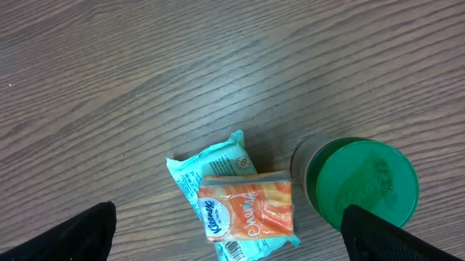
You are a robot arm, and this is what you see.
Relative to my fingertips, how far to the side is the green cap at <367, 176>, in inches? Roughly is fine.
Right 3 inches
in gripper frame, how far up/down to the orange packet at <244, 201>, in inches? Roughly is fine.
Down 2 inches
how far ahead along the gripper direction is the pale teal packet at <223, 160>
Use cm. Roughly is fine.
11 centimetres
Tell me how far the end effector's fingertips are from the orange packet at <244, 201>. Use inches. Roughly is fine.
3 inches
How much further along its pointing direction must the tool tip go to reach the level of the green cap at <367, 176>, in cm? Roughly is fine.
5 centimetres
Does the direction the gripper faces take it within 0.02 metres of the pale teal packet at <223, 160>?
Nope
